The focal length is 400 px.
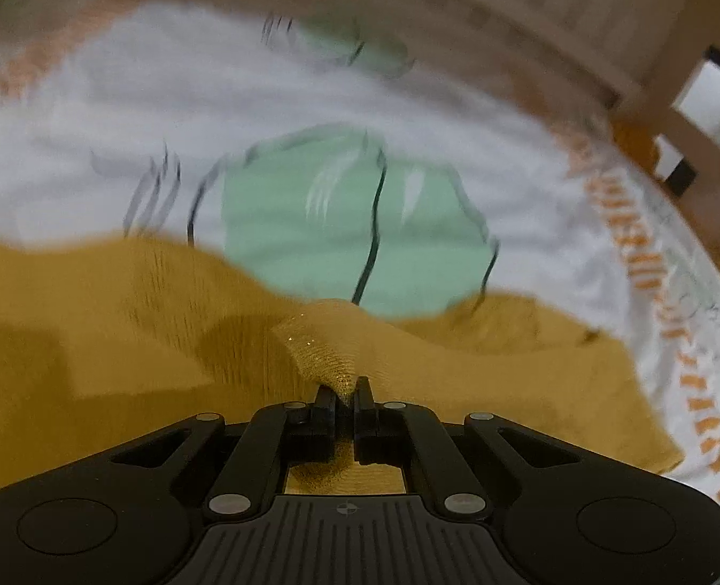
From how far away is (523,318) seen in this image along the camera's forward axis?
0.28 metres

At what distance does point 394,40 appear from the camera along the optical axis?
25.61 inches

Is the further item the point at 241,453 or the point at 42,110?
the point at 42,110

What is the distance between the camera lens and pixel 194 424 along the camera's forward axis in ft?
0.29

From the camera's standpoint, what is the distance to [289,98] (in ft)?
1.23

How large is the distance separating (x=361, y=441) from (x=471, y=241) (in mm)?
247

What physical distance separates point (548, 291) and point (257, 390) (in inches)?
9.94

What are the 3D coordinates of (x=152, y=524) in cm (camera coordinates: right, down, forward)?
(-3.3, 3.8, 5.0)

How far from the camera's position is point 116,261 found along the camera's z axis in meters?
0.19

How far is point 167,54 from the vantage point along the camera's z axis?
38.1 centimetres

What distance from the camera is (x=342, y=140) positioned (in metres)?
0.34

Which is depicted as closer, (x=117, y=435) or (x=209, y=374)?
(x=117, y=435)

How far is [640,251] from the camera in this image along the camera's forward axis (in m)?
0.47

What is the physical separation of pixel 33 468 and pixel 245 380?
11.4 cm

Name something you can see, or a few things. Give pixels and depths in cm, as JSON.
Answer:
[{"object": "yellow fabric", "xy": [320, 345], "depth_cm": 14.1}]

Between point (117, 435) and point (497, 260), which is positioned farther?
point (497, 260)

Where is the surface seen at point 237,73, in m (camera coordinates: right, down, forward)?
(-0.138, -0.250, 0.389)

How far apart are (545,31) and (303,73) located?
31.48 inches
